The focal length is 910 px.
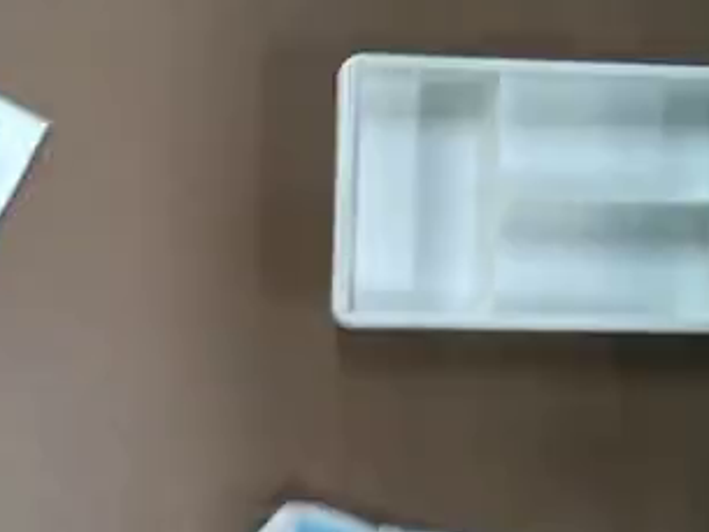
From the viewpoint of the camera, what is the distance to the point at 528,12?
54.8cm

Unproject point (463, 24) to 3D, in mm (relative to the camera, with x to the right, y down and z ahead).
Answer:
(59, -136, 540)

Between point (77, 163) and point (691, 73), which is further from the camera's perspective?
point (691, 73)

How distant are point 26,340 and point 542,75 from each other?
324 mm

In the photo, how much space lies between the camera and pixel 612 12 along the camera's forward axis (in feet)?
1.830

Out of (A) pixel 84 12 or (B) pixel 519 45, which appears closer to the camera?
(A) pixel 84 12

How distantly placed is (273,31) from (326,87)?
43 mm

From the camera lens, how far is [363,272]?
1.728 feet

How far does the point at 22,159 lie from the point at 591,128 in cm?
32.5

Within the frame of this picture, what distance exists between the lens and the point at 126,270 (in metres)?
0.500

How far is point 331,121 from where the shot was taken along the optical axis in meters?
0.525

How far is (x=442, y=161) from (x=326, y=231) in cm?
7.7

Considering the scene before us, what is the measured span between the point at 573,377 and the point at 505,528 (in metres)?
0.098

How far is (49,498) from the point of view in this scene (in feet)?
1.610

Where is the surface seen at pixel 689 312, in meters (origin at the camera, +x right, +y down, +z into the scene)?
(0.191, 0.029, 0.559)

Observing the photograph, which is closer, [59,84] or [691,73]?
[59,84]

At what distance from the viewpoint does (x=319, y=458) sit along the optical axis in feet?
1.716

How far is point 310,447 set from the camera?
0.522 metres

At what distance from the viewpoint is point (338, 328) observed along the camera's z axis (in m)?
0.525

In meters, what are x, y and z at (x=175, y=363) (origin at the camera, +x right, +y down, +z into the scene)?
(-0.102, 0.056, 0.506)

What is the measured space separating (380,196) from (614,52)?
0.159 meters
